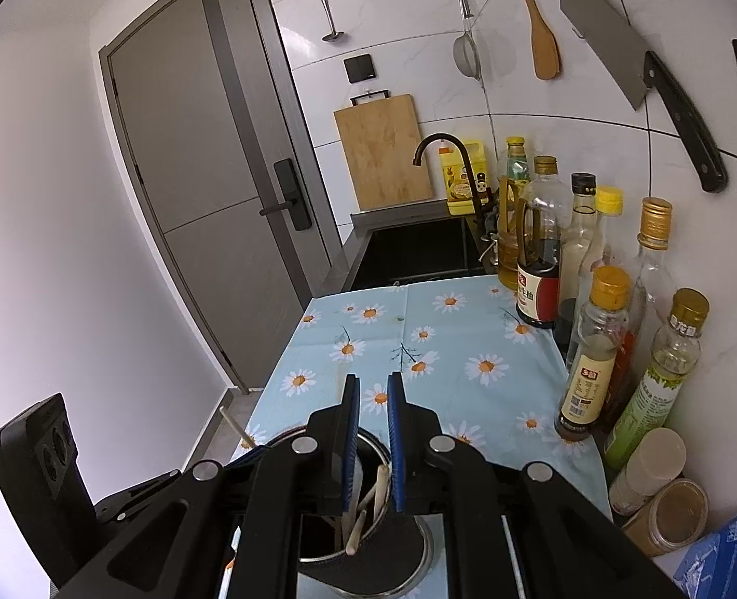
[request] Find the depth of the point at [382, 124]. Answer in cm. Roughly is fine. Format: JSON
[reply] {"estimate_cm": 91}
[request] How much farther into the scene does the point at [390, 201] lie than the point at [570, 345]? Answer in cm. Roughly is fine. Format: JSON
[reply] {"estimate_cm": 69}
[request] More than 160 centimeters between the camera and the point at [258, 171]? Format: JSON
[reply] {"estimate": false}
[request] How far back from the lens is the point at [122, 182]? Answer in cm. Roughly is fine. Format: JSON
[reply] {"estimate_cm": 113}
